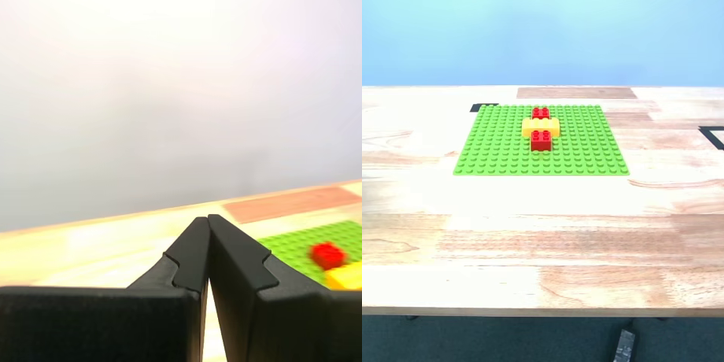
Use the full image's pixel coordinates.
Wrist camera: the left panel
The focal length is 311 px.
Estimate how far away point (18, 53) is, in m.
0.850
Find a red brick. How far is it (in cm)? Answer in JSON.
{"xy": [328, 255], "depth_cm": 38.8}
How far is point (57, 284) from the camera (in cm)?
36.6
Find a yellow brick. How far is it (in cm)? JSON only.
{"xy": [358, 274], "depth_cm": 35.6}
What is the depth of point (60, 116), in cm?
93.5
